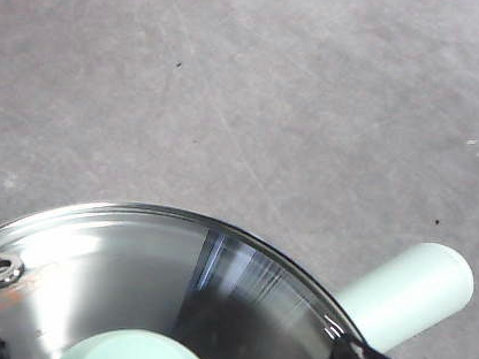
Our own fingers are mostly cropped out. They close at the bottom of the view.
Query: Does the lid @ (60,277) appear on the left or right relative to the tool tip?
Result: Left.
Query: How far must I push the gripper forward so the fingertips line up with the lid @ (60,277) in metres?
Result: Estimated 0.042 m.
